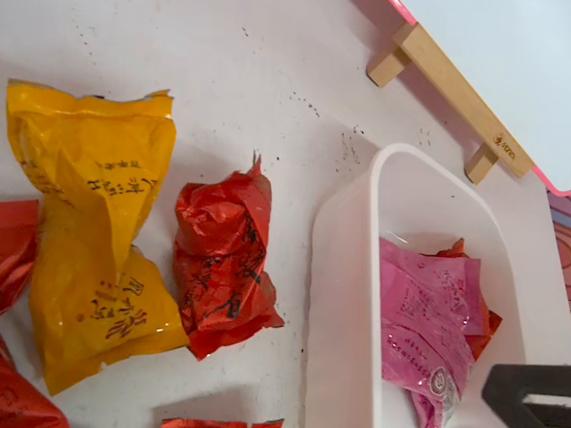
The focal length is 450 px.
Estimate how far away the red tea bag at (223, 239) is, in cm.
19.3
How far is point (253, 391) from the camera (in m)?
0.235
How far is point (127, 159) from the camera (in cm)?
15.9
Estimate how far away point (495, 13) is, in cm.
37.6
